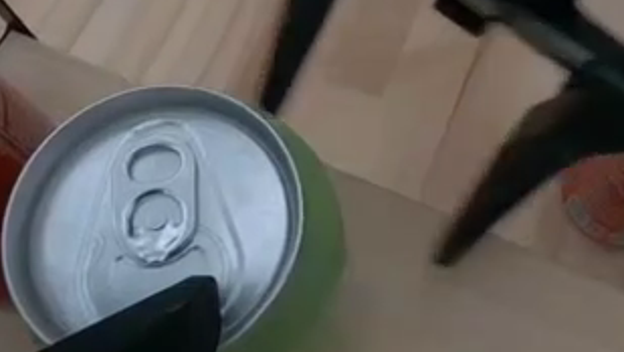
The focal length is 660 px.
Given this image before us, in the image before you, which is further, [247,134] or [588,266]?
[588,266]

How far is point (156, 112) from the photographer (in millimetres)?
129

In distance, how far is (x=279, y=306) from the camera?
11.6 cm

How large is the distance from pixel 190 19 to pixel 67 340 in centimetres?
39.2

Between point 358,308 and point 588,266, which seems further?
point 588,266

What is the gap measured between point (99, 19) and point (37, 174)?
359mm

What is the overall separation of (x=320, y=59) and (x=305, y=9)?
0.775ft

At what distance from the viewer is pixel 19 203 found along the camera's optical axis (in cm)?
12.4

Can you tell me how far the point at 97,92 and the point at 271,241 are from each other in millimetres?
180

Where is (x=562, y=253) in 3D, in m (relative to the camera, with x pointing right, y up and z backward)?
(0.146, -0.045, -0.367)

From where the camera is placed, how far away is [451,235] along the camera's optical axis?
21.5 cm

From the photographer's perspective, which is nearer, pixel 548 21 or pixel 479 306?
pixel 548 21

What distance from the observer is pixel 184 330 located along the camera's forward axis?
94mm

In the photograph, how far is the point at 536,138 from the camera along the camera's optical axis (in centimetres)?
19.7

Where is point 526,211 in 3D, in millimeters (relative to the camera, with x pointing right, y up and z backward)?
(128, -21, -379)

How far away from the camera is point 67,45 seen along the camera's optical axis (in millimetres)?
452

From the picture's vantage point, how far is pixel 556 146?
0.642 ft

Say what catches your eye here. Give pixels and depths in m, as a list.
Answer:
- light green can (176, 245): 0.117 m
